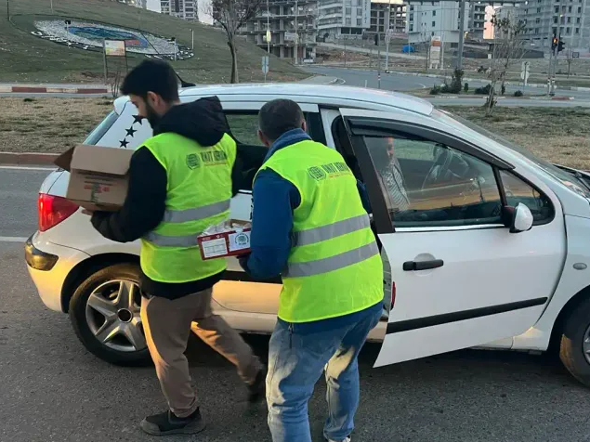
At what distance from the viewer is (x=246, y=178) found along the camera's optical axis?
11.0 feet

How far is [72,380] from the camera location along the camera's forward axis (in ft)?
11.8

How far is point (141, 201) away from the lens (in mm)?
2539

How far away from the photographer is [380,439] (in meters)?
2.97

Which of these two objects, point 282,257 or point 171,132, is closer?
point 282,257

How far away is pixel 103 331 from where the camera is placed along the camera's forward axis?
12.1ft

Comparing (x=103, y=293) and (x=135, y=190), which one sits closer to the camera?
(x=135, y=190)

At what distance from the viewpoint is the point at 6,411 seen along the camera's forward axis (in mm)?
3288

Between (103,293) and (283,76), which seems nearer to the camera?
(103,293)

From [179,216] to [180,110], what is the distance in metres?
0.45

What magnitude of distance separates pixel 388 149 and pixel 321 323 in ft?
4.36

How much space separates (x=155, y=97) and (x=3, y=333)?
7.96 feet

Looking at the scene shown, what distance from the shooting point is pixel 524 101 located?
88.1 feet

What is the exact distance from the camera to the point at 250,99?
11.7 ft

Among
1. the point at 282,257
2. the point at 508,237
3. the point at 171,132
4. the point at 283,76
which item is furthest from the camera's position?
the point at 283,76

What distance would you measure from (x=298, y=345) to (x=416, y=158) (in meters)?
1.51

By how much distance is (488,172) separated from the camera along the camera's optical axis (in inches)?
129

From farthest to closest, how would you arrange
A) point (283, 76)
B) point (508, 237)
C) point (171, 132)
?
point (283, 76), point (508, 237), point (171, 132)

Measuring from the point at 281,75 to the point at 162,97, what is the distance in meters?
45.8

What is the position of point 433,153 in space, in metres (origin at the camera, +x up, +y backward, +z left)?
(0.38, -3.34, -0.77)

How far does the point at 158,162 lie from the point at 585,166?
9161 mm

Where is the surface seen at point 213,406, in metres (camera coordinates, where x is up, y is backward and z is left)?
(-1.00, -3.30, 0.44)

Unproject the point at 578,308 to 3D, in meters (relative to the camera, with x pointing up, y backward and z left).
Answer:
(-0.48, -3.20, -1.54)
